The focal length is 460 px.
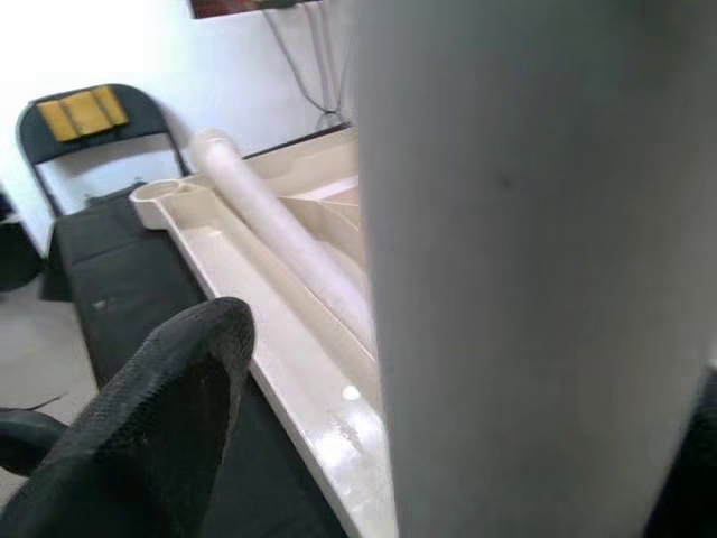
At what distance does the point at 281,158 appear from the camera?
523 millimetres

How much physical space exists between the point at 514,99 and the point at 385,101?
1.2 centimetres

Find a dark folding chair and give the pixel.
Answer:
[95,139]

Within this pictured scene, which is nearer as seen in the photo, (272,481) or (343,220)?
(272,481)

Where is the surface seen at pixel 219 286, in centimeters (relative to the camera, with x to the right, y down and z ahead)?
(-10.8, 1.7, 35.4)

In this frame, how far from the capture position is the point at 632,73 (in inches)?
1.55

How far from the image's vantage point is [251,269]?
368 mm

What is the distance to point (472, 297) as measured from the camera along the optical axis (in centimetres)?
5.0

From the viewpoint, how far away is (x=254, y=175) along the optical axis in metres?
0.43

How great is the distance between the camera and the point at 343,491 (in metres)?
0.20

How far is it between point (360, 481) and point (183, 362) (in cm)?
16.6

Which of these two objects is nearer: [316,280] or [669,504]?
[669,504]

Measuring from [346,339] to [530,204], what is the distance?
0.24m

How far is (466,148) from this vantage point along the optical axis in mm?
44

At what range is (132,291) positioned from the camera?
0.38 metres

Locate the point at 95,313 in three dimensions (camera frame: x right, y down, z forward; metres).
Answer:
(-0.207, 0.039, 0.359)

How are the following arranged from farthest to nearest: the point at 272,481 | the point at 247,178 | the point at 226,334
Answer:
1. the point at 247,178
2. the point at 272,481
3. the point at 226,334
